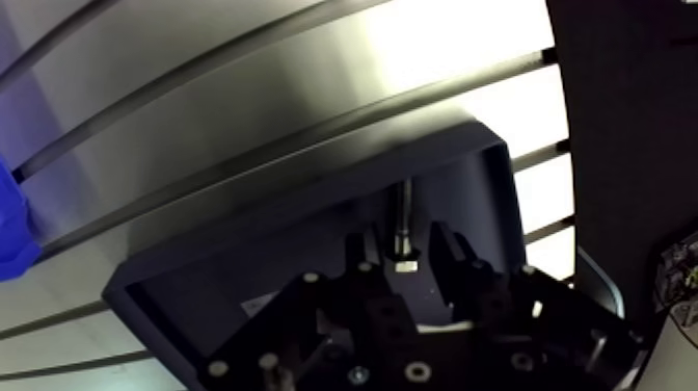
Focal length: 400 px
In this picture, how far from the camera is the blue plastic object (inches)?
6.7 in.
